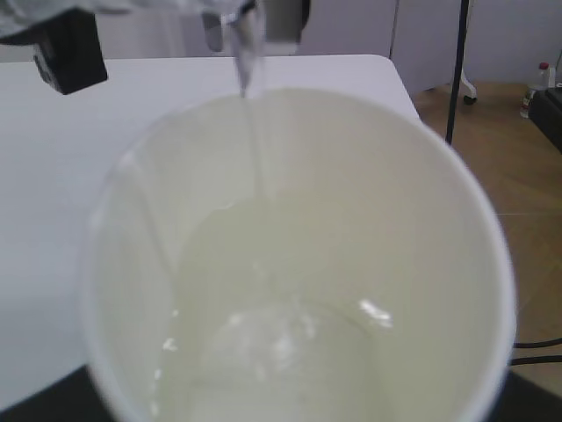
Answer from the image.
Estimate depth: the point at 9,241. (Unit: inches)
about 11.4 in

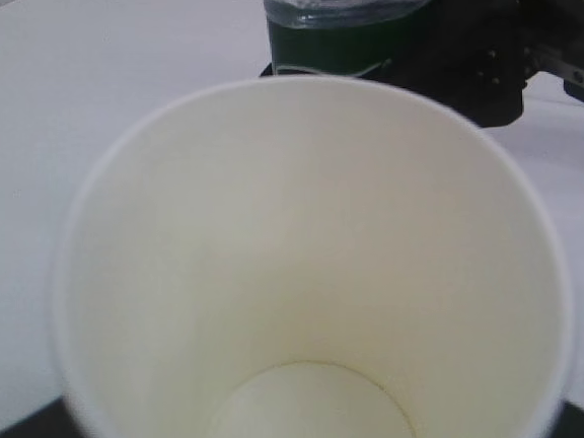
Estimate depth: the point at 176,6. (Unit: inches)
about 21.0 in

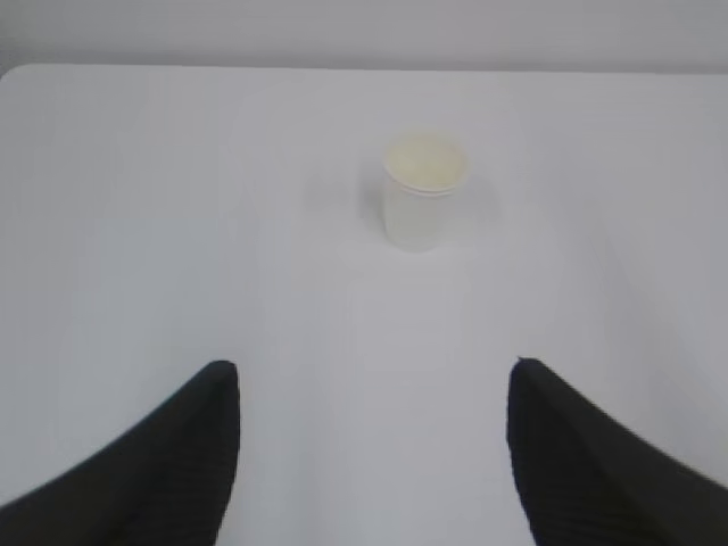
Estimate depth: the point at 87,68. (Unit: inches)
about 25.8 in

